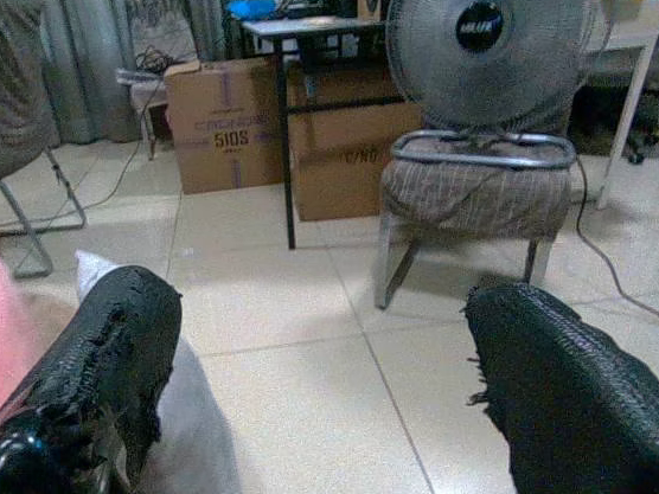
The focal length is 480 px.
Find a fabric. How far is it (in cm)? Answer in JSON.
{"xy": [460, 198], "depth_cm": 105.0}
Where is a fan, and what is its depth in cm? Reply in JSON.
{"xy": [490, 49], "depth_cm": 99.6}
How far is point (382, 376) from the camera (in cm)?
111.3
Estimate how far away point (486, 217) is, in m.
1.044
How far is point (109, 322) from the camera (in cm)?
7.8
